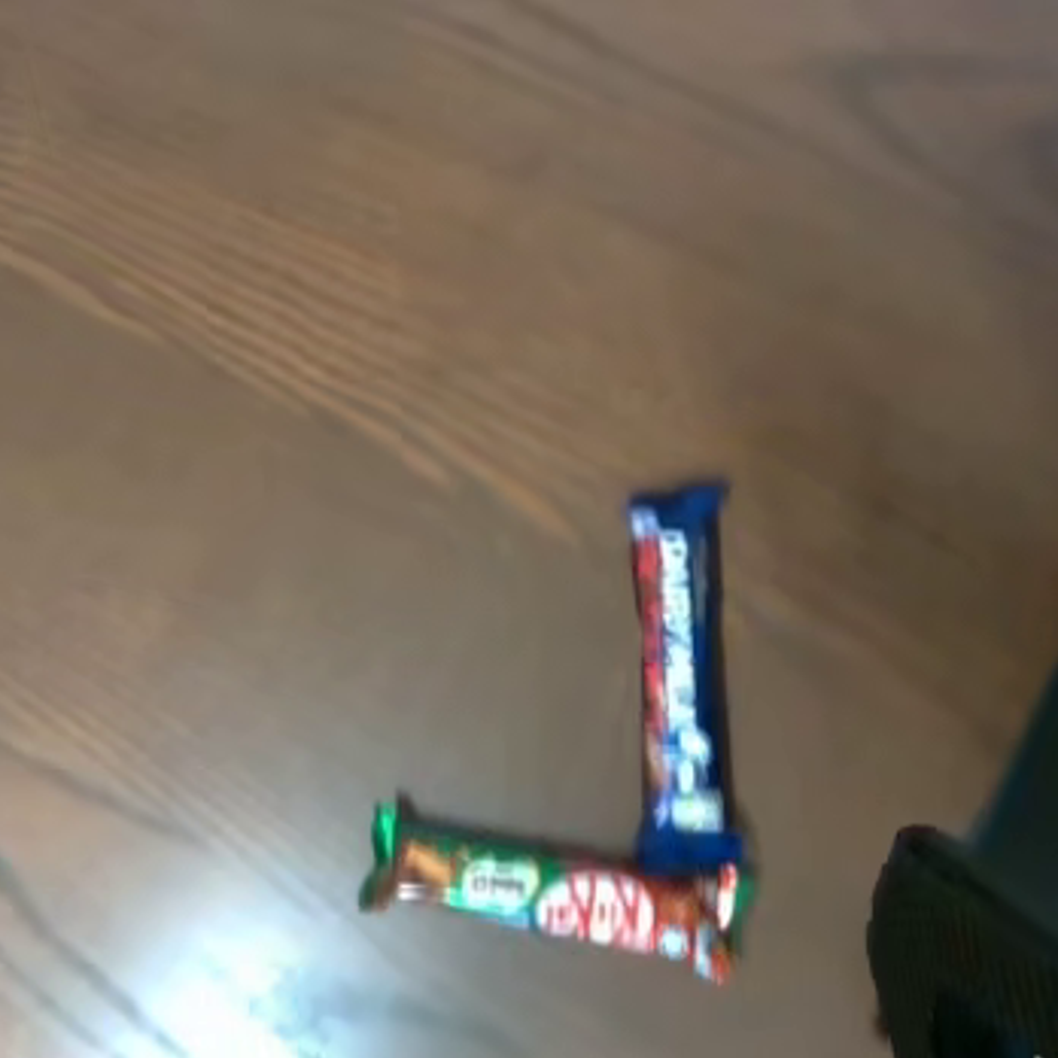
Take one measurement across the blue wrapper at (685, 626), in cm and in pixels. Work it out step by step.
Real size ≈ 14.3 cm
Endpoints: (683, 491), (690, 871)
Size in pixels = sqrt((690 - 683)^2 + (871 - 491)^2) = 380 px
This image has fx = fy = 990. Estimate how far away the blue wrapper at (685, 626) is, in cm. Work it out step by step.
Depth = focal length * real size / size in pixels = 990 * 14.3 / 380 = 37.3 cm
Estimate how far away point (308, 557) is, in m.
0.43
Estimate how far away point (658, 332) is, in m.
0.43
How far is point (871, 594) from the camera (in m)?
0.39
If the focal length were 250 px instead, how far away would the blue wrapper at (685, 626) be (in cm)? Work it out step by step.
Depth = focal length * real size / size in pixels = 250 * 14.3 / 380 = 9.4 cm
